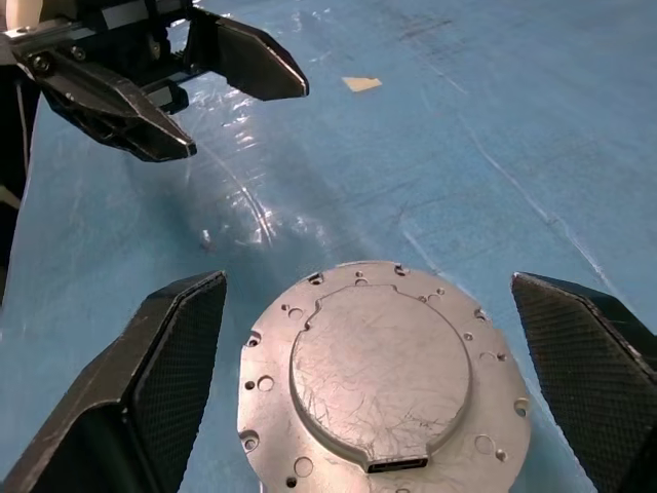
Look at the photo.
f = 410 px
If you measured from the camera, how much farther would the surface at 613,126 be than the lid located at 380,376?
~14.4 centimetres.

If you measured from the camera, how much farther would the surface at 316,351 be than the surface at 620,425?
~5.3 centimetres.

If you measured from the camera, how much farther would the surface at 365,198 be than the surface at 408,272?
~10.6 centimetres.

